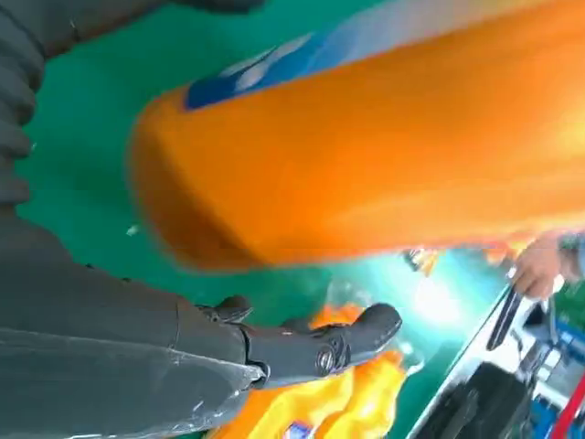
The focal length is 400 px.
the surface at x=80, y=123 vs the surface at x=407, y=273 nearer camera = The surface at x=80, y=123
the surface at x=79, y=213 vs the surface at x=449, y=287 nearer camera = The surface at x=79, y=213
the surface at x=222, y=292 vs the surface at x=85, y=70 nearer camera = The surface at x=85, y=70
